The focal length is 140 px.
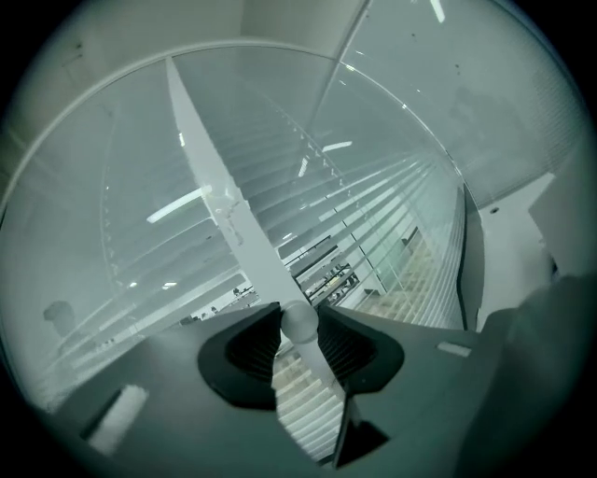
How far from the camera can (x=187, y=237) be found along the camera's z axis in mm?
130

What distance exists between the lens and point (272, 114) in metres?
0.236

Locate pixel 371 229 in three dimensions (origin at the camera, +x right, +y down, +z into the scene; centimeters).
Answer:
(11.4, -1.0, 20.7)

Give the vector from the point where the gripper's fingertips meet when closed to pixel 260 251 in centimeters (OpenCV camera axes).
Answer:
(-4.2, -3.9, 1.1)

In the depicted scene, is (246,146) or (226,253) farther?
(246,146)

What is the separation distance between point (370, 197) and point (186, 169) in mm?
289

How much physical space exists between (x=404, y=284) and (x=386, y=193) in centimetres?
17.1

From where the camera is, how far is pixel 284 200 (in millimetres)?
180

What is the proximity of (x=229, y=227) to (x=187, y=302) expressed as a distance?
0.294 ft

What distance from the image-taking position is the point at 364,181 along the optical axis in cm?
23.8

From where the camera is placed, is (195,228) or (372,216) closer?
(195,228)

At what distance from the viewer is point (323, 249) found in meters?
0.173

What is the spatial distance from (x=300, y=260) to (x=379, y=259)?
0.401 ft

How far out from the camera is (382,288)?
0.593 ft

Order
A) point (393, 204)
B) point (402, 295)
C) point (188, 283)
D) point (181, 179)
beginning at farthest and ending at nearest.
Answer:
point (393, 204) > point (402, 295) > point (181, 179) > point (188, 283)

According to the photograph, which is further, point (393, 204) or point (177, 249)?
point (393, 204)

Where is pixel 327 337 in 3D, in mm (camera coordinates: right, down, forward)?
(19, 68, 81)

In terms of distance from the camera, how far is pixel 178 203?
0.446 feet

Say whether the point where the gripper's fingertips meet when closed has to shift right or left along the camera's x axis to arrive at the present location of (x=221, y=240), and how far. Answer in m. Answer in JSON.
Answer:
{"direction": "left", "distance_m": 0.089}

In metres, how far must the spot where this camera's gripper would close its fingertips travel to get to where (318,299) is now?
0.048

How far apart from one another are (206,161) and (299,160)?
0.446 ft

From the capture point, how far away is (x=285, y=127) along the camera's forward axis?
230 millimetres

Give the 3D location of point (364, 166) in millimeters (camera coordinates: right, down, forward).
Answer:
(131, -139, 253)

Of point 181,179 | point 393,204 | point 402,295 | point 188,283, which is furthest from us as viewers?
point 393,204

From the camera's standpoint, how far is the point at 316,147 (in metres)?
0.232

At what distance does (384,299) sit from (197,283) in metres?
0.237

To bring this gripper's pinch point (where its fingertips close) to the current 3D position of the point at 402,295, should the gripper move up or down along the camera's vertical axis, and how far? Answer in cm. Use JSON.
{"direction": "down", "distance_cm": 4.2}
